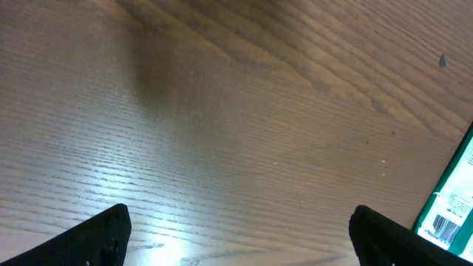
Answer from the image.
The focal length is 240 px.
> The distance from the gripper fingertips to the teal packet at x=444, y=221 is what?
370 mm
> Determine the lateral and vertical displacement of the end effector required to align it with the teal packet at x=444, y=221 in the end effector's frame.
right 280 mm / down 176 mm
